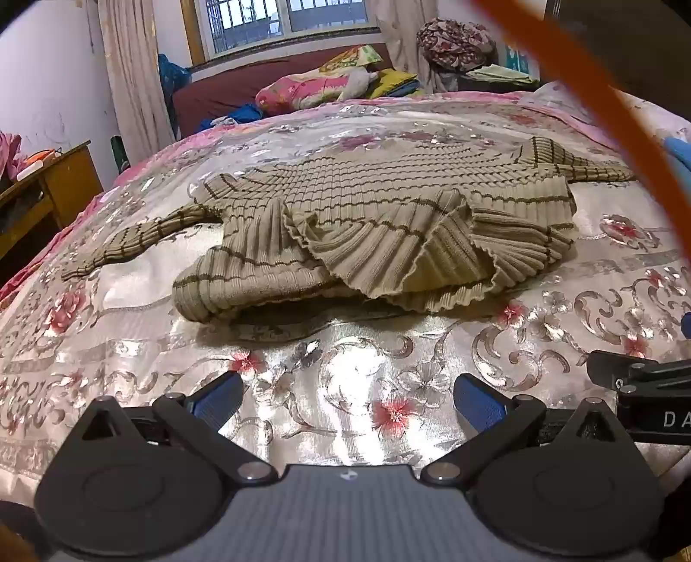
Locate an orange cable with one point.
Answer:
(605, 100)

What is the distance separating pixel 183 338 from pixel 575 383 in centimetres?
27.4

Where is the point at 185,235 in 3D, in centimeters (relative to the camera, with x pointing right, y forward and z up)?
(-19.0, 33.4, 7.6)

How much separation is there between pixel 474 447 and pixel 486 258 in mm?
175

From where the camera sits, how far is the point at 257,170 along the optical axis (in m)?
0.46

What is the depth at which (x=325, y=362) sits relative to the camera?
0.20m

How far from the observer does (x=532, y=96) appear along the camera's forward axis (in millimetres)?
829

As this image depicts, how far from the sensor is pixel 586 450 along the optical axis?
55mm

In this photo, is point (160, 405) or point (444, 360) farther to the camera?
point (444, 360)

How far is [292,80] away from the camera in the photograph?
161.1 cm

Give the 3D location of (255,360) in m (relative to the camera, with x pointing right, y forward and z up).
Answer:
(-0.063, 0.207, -0.039)

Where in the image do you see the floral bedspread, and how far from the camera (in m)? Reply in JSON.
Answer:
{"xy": [346, 368], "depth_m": 0.193}

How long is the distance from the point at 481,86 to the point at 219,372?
1.89m

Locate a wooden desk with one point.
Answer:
[48,190]

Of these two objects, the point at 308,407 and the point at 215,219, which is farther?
the point at 215,219

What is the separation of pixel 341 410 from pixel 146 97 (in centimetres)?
253.5

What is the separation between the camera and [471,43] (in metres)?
1.42

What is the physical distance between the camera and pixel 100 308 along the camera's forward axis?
0.28m

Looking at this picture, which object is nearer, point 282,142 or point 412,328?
point 412,328

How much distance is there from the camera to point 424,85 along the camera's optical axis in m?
1.77
